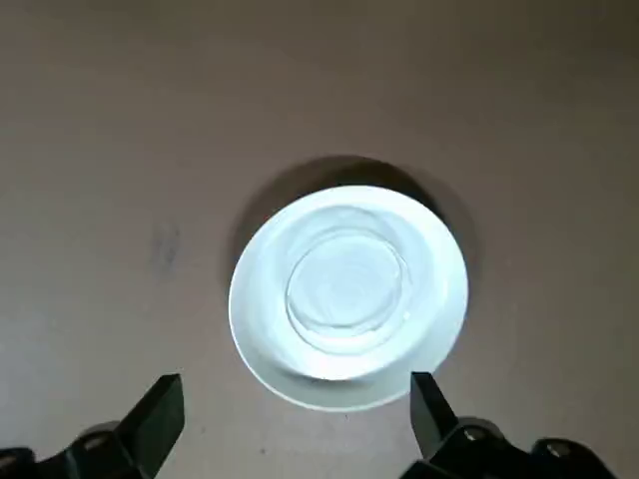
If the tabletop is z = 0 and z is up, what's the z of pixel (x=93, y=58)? It's 0.000 m up.
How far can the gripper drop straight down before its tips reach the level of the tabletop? I'd estimate 0.150 m.
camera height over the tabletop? The camera is at 0.286 m.
